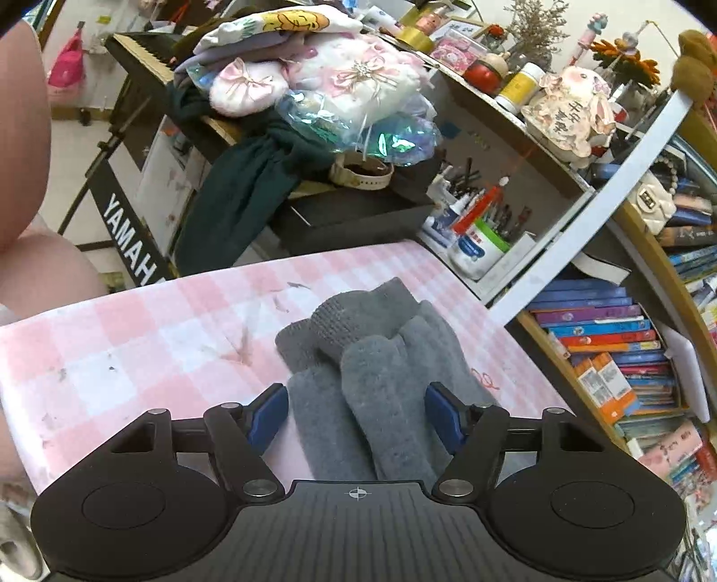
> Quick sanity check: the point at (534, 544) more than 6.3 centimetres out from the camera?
No
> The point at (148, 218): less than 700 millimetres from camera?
No
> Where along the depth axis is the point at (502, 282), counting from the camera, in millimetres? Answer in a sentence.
The point at (502, 282) appears at a camera distance of 579 millimetres.
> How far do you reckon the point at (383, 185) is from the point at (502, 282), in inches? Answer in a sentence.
The distance of the point at (383, 185) from the point at (502, 282) is about 12 inches.
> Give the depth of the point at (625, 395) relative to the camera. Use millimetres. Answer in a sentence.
Looking through the camera, the point at (625, 395) is about 488 millimetres away.
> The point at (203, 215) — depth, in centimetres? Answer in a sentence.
The estimated depth of the point at (203, 215) from the camera is 32 centimetres.
